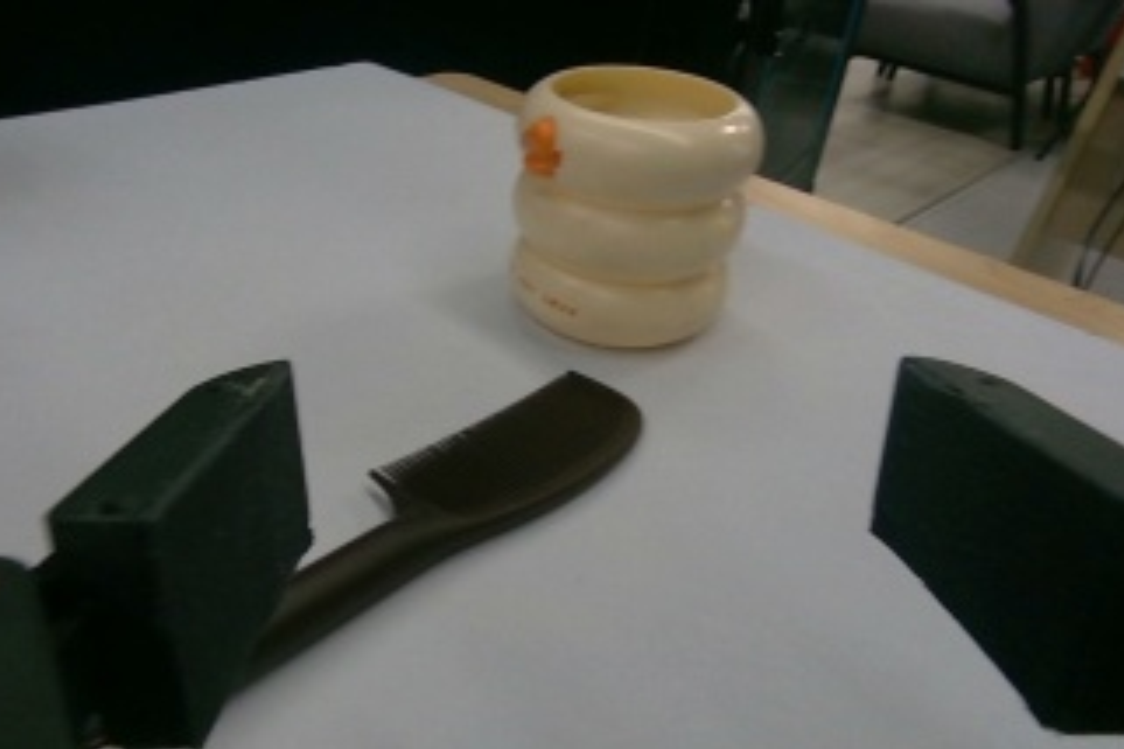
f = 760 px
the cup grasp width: 9.7 cm
